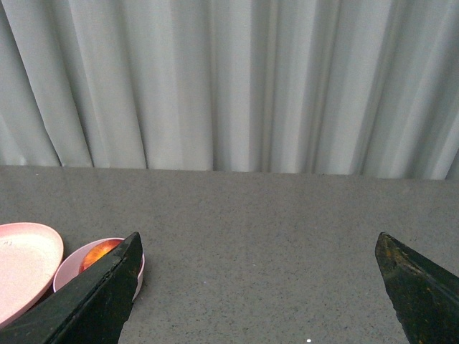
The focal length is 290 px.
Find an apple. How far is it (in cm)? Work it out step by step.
Location: (104, 245)
Endpoints: (80, 265), (114, 239)
Size in the image = √((114 - 80)² + (265 - 239)²) = 43 px
True size ≈ 5.9 cm
Distance = focal length · true size / size in the image = 290 · 5.9 / 43 = 39.8 cm
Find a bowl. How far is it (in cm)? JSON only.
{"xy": [67, 271], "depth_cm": 40.7}
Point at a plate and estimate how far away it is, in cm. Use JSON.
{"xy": [31, 246], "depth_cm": 49.6}
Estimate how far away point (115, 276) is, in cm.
7.9
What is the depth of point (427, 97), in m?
0.615
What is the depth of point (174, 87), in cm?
61.9
